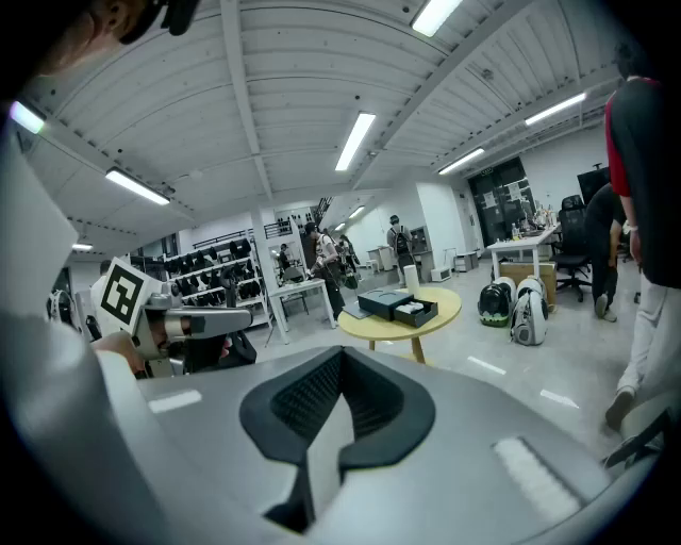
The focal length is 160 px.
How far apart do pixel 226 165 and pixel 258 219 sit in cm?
151.7

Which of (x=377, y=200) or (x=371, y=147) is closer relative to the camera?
(x=371, y=147)

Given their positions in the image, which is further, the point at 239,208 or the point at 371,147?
the point at 239,208

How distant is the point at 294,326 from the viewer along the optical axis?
279.4 cm

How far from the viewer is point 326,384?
8.5cm

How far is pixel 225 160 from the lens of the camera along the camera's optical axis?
1.85m

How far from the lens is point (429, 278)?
3.52 m

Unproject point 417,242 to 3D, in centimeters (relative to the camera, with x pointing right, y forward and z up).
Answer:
(188.2, 384.0, 66.2)

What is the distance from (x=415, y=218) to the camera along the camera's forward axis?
3766mm

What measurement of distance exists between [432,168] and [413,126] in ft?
6.38

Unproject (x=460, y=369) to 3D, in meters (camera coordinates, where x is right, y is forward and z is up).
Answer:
(0.890, 0.945, -0.776)

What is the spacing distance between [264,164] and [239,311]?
10.168 ft

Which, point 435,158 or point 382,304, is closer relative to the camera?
point 382,304

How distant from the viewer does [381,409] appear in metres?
0.07

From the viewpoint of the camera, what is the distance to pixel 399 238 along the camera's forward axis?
336.9cm

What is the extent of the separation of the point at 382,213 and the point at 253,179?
3.79 meters

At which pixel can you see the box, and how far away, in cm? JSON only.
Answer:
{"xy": [400, 308], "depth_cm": 61.0}

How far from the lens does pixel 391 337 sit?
0.50 meters
